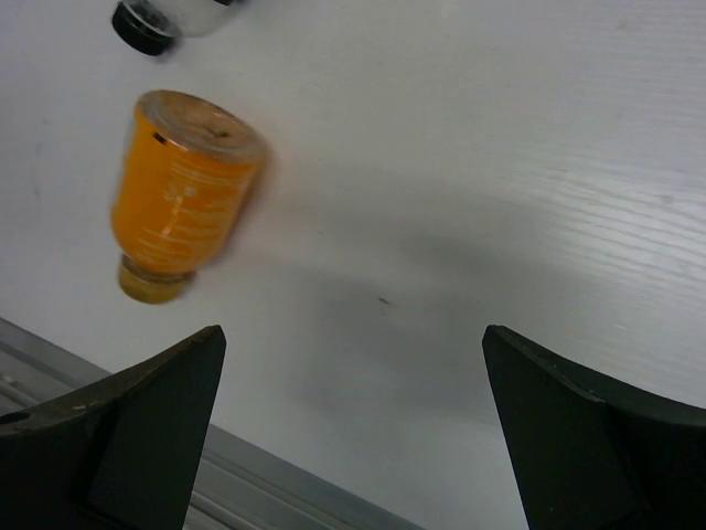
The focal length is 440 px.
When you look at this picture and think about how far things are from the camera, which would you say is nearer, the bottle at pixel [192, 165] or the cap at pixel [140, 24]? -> bottle
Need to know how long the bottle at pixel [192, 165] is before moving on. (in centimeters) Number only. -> 12.0
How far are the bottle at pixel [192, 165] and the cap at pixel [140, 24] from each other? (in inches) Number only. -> 4.9
